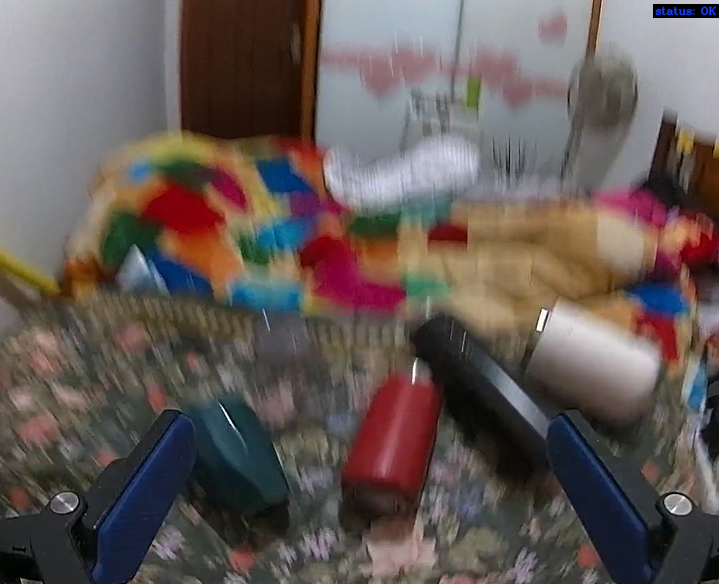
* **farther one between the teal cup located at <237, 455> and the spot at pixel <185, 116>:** The spot at pixel <185, 116>.
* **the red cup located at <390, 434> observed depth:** 30 cm.
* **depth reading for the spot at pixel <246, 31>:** 225 cm.
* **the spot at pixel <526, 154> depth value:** 215 cm.
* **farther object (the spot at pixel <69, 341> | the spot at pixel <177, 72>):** The spot at pixel <177, 72>.
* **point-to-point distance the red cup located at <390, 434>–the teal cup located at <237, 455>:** 11 cm.
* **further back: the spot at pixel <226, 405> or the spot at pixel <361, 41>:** The spot at pixel <361, 41>.
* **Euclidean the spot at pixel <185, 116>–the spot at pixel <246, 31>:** 71 cm.
